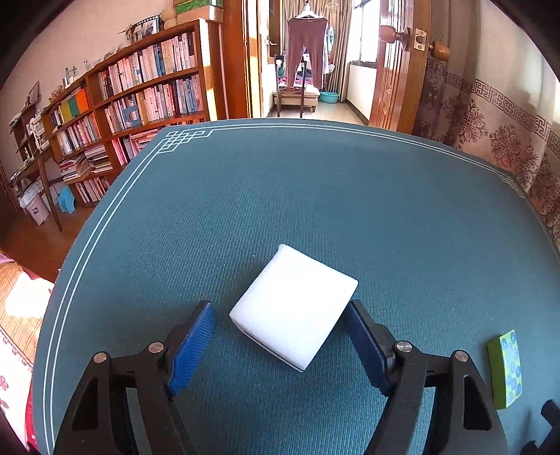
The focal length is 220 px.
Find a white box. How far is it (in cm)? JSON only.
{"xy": [294, 308], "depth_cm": 9.6}
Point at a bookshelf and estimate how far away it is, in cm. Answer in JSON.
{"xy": [140, 91], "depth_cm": 75.3}
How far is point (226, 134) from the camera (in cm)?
26.3
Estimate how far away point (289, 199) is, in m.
0.180
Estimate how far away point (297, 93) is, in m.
2.369
